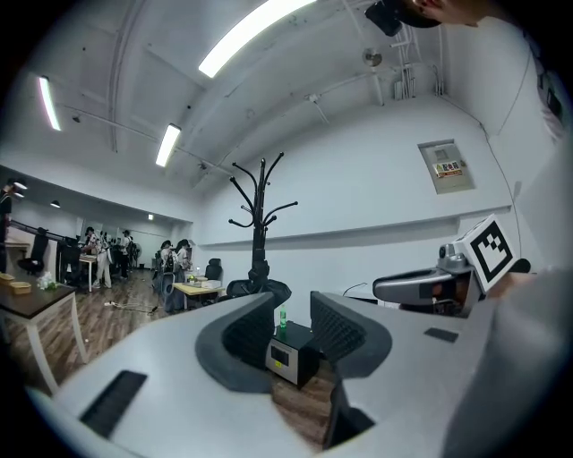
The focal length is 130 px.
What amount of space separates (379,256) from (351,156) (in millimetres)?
1088

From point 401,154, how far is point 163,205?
4675 millimetres

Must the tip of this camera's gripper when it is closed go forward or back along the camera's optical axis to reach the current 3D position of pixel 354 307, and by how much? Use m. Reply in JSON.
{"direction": "back", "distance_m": 0.047}

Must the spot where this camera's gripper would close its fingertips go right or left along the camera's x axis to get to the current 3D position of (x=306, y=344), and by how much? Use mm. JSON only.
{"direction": "right", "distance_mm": 136}

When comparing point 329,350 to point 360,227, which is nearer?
point 329,350

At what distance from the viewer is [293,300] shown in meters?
1.531

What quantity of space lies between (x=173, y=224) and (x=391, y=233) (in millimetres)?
5442

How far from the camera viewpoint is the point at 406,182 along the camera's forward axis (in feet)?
3.169

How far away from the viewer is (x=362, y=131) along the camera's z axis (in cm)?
127.2

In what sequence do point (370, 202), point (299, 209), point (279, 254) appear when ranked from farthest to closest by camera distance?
point (279, 254) → point (299, 209) → point (370, 202)

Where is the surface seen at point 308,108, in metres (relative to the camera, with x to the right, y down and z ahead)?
(0.261, -1.600, 1.457)

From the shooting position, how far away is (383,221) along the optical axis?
1.046 metres

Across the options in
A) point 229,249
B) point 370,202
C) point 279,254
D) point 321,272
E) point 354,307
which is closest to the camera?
point 354,307

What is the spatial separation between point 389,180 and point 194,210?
4289 mm

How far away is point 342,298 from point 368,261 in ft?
4.360

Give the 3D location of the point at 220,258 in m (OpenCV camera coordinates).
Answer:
(-1.436, 0.639, 2.640)

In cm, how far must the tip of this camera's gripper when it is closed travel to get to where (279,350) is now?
129.2

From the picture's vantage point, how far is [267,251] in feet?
6.322

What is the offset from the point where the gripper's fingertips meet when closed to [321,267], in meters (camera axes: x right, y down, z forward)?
(0.352, 0.386, 1.313)

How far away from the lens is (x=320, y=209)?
1424 millimetres

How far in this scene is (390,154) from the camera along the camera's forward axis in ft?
3.503

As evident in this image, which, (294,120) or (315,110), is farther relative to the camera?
(294,120)

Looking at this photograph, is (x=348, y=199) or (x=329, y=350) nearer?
(x=329, y=350)

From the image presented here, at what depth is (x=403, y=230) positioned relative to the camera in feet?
3.356

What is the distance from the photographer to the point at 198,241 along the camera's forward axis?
10.589ft

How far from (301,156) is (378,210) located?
1219 millimetres

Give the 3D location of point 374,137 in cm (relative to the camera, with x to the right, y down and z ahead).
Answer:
(94.4, -100.1, 117.9)
